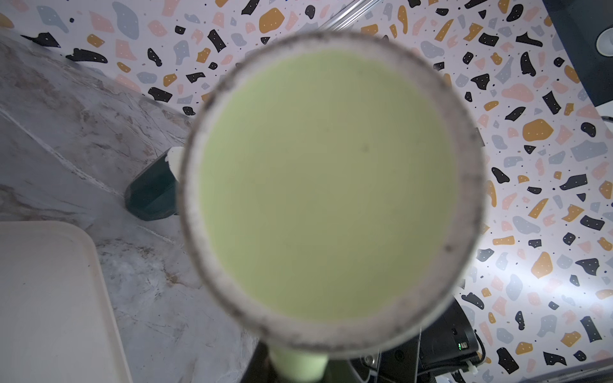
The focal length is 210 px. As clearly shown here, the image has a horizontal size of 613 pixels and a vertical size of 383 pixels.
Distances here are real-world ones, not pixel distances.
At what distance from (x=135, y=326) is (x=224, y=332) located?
0.164m

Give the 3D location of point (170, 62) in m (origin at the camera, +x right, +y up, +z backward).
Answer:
(-0.295, 0.288, -0.481)

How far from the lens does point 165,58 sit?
46.7 cm

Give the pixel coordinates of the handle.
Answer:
(298,364)

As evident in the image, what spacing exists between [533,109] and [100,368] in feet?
3.153

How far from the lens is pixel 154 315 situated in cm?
30.5

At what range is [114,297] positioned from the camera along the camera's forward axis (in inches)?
10.70

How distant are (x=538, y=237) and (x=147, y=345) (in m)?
0.876

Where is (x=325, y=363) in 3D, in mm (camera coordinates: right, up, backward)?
(7, -44, -62)

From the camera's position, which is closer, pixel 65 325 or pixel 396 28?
pixel 65 325

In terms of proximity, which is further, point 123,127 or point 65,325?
point 123,127

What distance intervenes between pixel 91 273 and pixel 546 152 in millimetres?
952

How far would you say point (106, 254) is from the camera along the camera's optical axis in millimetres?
283

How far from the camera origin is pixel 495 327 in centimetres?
59.4

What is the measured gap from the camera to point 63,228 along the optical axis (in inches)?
9.75

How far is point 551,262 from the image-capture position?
561mm

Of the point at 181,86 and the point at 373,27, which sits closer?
the point at 181,86

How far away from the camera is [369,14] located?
61.5 centimetres
